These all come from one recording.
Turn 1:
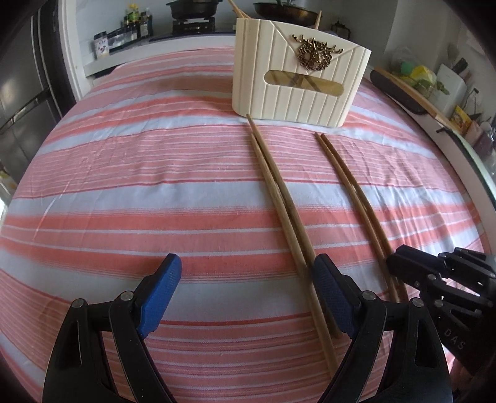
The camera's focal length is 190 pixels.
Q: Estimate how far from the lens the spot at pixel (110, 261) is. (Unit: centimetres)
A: 10.9 centimeters
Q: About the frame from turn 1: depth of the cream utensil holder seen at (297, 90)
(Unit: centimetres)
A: 18.2 centimeters
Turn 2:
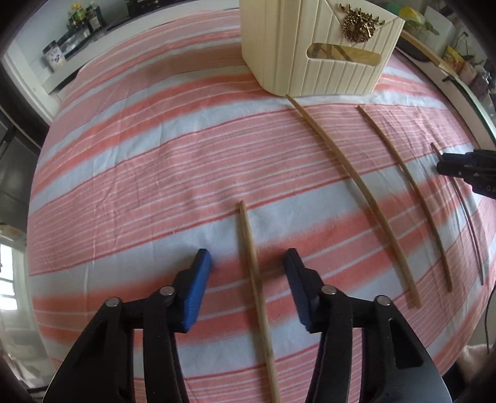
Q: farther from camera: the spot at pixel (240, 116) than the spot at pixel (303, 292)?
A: yes
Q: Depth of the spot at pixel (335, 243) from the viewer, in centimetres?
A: 12.2 centimeters
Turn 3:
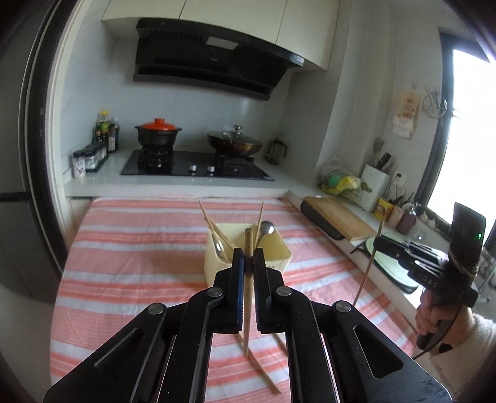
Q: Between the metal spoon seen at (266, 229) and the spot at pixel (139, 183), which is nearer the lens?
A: the metal spoon seen at (266, 229)
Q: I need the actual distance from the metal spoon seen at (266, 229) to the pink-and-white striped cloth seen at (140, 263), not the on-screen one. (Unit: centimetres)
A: 32.0 centimeters
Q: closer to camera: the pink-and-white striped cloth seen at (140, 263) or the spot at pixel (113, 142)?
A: the pink-and-white striped cloth seen at (140, 263)
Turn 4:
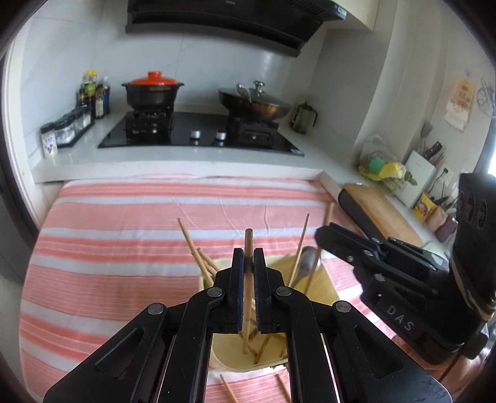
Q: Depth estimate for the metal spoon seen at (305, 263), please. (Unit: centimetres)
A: 23.2 centimeters
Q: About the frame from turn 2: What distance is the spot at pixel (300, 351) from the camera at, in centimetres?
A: 9.7 centimeters
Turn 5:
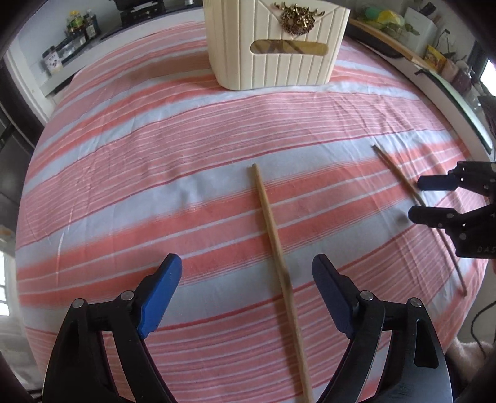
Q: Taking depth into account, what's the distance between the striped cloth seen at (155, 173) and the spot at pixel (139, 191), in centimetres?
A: 2.0 centimeters
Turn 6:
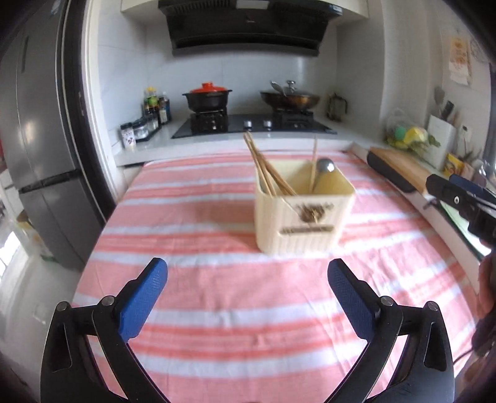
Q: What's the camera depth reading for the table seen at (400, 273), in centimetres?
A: 26.6 centimeters
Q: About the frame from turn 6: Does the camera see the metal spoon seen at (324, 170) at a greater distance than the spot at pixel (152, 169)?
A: no
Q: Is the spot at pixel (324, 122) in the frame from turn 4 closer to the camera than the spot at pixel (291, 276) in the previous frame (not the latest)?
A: no
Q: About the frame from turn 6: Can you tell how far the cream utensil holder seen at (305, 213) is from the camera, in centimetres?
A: 27.4 centimeters
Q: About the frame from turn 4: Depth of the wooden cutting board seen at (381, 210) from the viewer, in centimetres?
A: 50.5 centimeters
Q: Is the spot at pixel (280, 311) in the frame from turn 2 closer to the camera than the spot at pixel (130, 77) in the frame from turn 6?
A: yes
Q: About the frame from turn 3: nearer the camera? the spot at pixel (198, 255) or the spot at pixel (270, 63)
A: the spot at pixel (198, 255)
